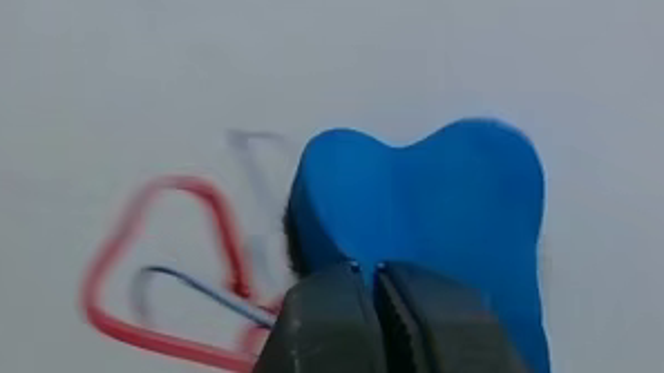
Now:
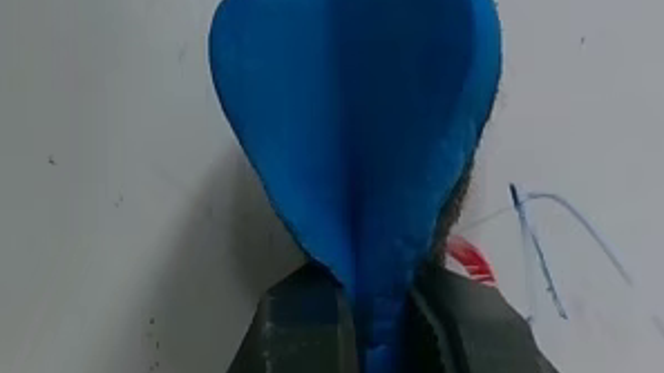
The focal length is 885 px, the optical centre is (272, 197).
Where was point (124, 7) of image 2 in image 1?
out of view
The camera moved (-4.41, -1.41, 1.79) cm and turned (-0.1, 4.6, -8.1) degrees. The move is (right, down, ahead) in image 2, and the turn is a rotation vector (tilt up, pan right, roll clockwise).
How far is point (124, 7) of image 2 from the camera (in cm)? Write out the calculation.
Same point in image 1: out of view, so can't triangulate
Estimated depth ≈ 13.7 cm
